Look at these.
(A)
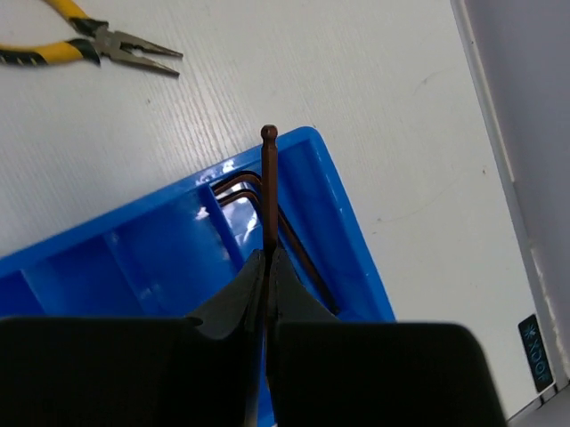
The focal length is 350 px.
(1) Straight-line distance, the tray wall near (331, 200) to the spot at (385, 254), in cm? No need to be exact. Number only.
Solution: 14
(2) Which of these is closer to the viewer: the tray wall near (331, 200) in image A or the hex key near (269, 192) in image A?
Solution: hex key
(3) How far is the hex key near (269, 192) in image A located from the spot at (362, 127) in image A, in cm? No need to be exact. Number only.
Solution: 26
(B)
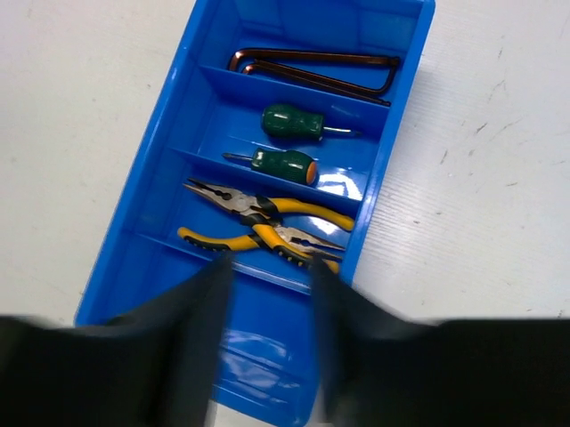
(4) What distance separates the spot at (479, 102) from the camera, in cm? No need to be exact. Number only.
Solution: 33
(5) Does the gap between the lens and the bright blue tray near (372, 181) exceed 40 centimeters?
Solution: No.
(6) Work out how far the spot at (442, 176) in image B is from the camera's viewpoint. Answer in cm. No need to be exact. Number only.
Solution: 33
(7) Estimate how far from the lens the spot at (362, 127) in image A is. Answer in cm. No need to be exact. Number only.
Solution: 37
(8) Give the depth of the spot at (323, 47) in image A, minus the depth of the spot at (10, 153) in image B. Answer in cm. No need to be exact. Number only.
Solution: -6
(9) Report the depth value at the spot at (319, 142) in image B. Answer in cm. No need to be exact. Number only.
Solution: 35
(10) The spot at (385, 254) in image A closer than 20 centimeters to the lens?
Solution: No.
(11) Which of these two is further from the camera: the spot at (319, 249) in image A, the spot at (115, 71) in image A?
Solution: spot at (319, 249) in image A
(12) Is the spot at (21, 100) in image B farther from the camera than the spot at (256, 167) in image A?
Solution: Yes.
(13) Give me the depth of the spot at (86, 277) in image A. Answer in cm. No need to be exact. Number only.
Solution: 29
